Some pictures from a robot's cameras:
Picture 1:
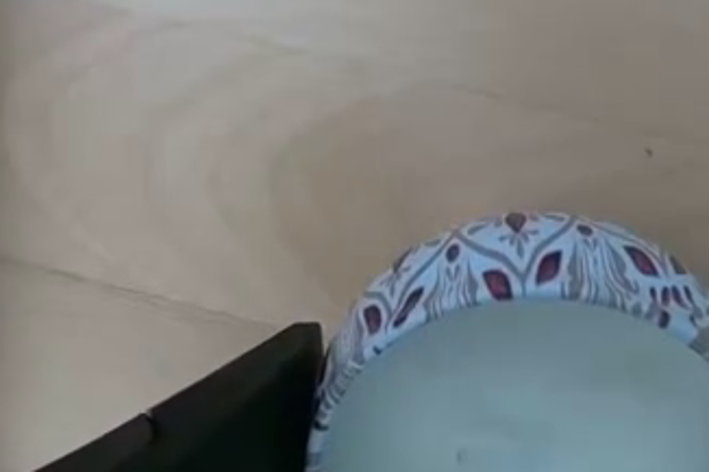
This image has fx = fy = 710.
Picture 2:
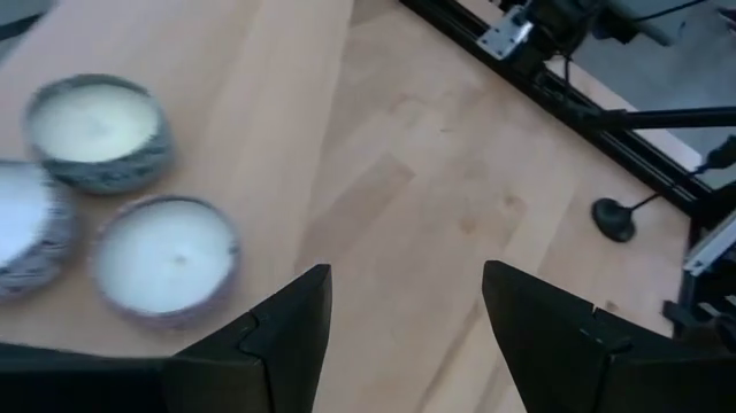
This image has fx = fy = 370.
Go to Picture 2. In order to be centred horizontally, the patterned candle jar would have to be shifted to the right.
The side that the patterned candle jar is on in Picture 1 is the right.
